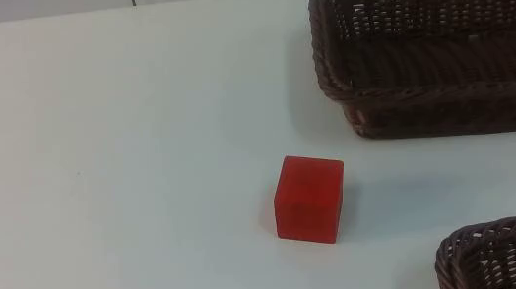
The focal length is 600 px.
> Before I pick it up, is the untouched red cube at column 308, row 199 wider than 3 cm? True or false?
true
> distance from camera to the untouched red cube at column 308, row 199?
I'd say 457 mm.
